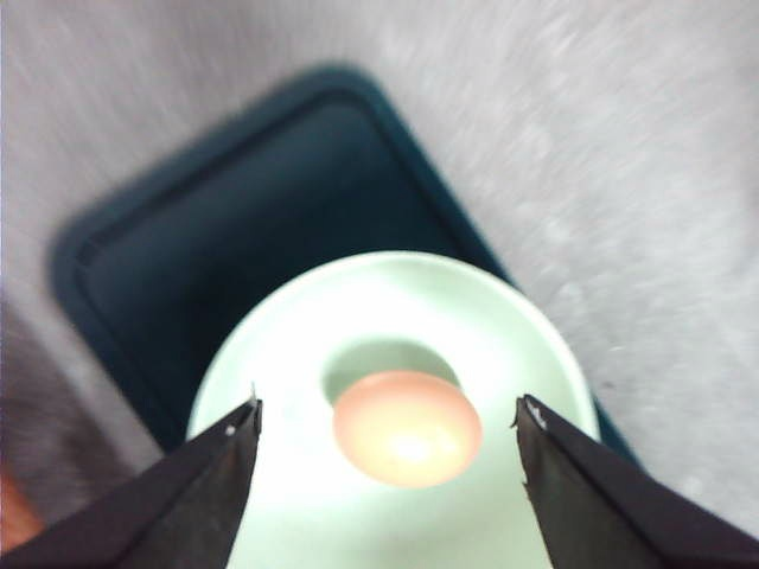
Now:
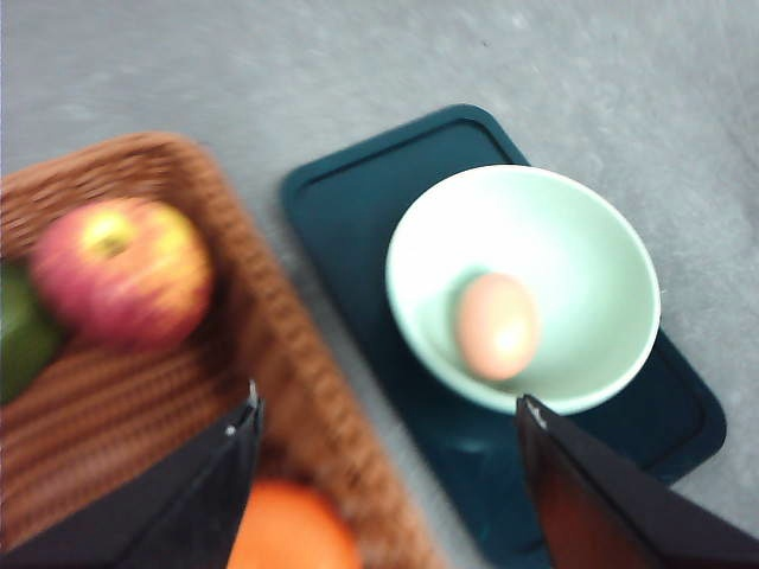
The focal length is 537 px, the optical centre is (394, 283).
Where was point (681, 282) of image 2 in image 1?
[643, 328]
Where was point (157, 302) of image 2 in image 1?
out of view
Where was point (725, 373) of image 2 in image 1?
[685, 455]
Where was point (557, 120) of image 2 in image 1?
[483, 70]
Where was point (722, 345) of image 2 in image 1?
[687, 415]
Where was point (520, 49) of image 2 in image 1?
out of view
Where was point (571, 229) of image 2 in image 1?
[481, 313]
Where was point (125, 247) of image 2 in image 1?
out of view
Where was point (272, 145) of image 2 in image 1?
[28, 174]
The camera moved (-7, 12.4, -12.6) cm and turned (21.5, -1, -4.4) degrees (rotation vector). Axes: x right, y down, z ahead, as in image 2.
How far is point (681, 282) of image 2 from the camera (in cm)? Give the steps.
Match in image 1: (643, 328)
Lens distortion: small
Without the rotation = (643, 328) rotated by (-21.5, 1, 4.4) degrees = (672, 573)
Disparity in y = 573 - 282 = 291 px
Pixels from centre = 573 - 283 = 290 px
Depth = (focal length × move down - pixels from centre × move ahead) / disparity = (537 × 12.4 - 290 × (-12.6)) / 291 = (6658.8 - (-3654)) / 291 = 10312.8 / 291 = 35.4 cm
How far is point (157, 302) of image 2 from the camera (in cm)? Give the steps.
Match in image 1: out of view, so can't triangulate
Depth ≈ 24.2 cm
